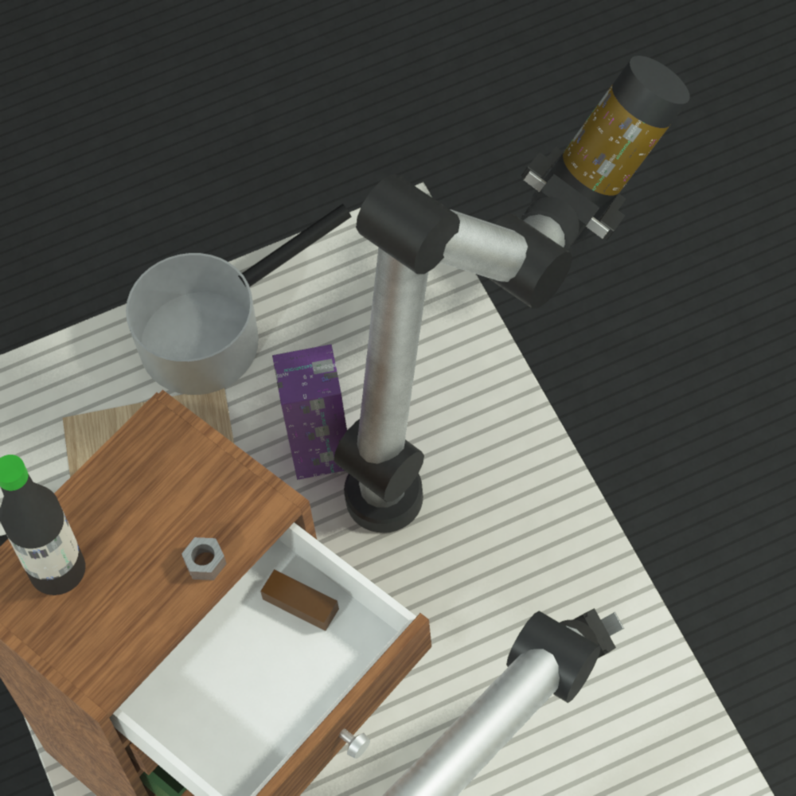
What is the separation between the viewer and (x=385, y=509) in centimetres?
264.9

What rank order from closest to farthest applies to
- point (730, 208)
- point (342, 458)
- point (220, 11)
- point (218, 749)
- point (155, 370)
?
point (218, 749)
point (342, 458)
point (155, 370)
point (730, 208)
point (220, 11)

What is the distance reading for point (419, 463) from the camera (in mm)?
2593

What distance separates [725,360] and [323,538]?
1.301 metres

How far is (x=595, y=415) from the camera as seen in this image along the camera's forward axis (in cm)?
370.4

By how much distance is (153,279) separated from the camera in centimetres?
279.4

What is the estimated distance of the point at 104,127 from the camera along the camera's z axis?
13.371 ft

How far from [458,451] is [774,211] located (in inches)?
55.08

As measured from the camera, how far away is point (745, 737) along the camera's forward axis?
3.397m

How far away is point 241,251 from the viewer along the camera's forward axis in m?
3.916

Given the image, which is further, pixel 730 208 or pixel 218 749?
pixel 730 208

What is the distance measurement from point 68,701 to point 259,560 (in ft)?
0.875

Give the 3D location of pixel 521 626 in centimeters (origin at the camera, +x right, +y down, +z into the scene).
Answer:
(15.7, 28.9, 259.9)

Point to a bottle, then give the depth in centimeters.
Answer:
(38, 530), 200.6 centimeters

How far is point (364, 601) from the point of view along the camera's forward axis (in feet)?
7.182

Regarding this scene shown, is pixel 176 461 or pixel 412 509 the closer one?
pixel 176 461

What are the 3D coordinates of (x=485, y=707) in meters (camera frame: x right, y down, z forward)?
(0.089, 0.313, 2.080)

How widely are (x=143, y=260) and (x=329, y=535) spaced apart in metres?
1.377
